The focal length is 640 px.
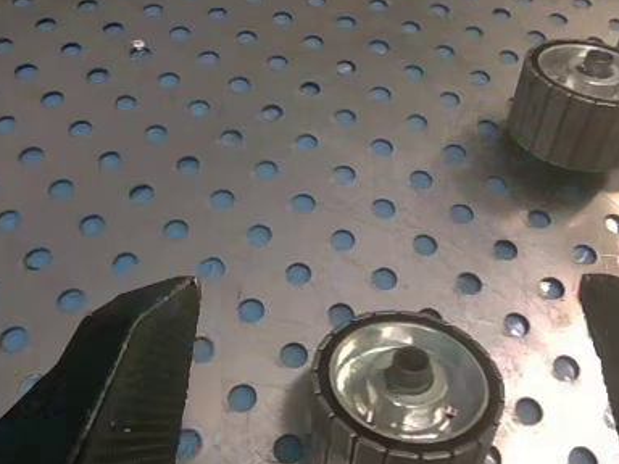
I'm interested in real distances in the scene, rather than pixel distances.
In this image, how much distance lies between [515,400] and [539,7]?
0.147 meters

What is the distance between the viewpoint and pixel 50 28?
20.5 cm

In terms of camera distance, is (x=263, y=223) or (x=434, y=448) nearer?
(x=434, y=448)

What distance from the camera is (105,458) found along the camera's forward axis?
66mm

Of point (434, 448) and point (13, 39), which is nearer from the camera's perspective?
point (434, 448)

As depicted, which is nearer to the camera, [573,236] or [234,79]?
[573,236]

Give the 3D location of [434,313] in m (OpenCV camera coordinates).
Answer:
(0.031, 0.020, 0.154)

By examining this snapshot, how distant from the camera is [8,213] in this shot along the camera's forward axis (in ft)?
0.535

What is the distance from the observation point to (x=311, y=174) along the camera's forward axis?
17.4 centimetres

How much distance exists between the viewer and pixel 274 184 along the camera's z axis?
0.563 ft

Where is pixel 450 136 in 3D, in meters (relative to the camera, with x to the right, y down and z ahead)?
(0.042, -0.028, 0.185)

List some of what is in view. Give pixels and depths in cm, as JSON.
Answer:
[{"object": "roller", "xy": [405, 414], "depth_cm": 11.2}]

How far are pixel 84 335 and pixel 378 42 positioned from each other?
158mm

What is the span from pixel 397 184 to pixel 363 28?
0.216ft

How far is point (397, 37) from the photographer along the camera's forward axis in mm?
208

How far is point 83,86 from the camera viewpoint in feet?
0.619

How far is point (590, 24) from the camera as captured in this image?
217 mm
